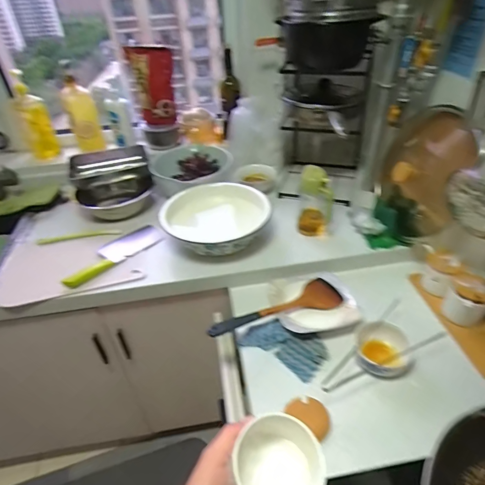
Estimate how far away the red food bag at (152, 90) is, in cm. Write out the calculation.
Opposite edges: (147, 44), (153, 126)
Actual size ≈ 28.5 cm
Apparent size = √((153 - 147)² + (126 - 44)²) = 82 px
Focal length ≈ 360 px
Depth = focal length × actual size / apparent size = 360 × 28.5 / 82 = 125.1 cm
